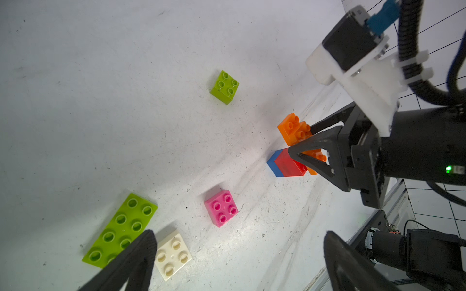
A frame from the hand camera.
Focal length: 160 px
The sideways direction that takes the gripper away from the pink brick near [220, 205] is right.
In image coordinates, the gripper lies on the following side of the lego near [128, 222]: right.
